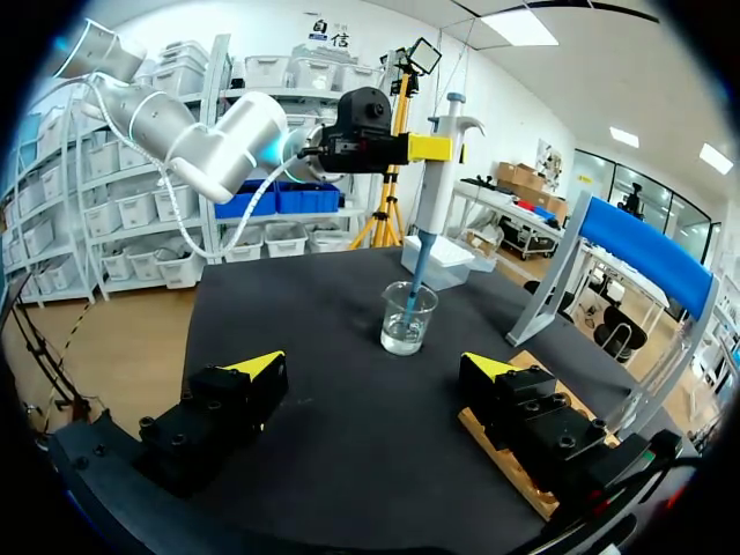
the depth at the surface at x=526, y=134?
About 2.9 m.
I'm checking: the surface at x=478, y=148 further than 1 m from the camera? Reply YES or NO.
YES
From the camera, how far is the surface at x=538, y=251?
The surface at x=538, y=251 sits about 2.9 m away.
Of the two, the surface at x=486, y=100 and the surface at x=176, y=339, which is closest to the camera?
The surface at x=176, y=339 is nearer the lens.
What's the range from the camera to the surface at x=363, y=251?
Close to 0.6 m.
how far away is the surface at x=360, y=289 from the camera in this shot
The surface at x=360, y=289 sits about 0.4 m away.
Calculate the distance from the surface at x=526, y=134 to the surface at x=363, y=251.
roughly 3.9 m
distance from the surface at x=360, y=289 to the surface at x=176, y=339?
About 1.3 m.
